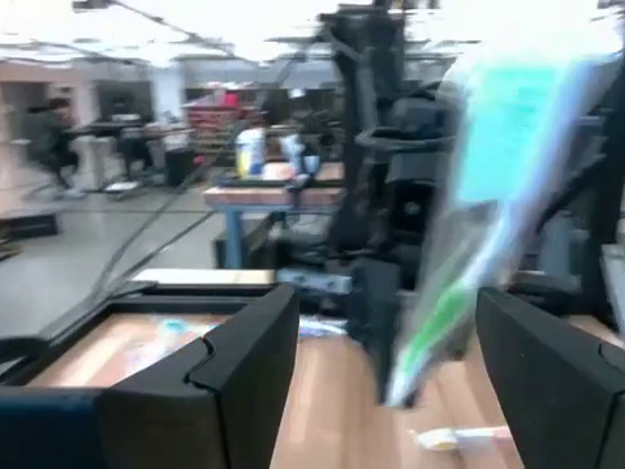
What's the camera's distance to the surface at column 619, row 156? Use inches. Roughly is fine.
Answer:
20
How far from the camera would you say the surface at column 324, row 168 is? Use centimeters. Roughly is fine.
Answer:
188
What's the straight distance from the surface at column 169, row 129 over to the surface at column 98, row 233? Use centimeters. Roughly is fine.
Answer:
138
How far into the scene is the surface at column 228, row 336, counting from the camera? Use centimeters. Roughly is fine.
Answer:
8
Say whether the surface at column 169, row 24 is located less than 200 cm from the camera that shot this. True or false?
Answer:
false
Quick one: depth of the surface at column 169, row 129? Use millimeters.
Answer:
4855
